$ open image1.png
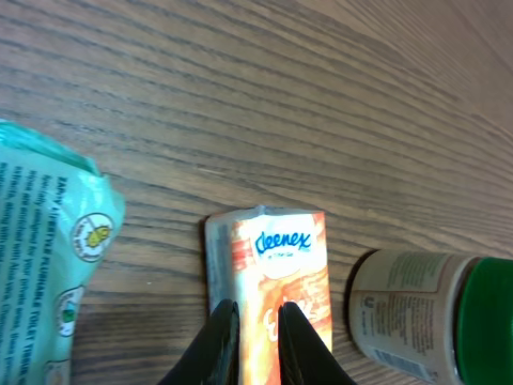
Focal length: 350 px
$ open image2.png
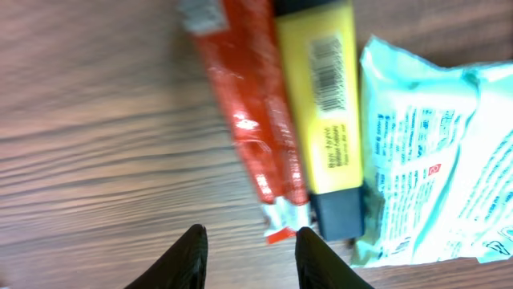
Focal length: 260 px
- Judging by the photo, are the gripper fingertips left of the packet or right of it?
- Left.
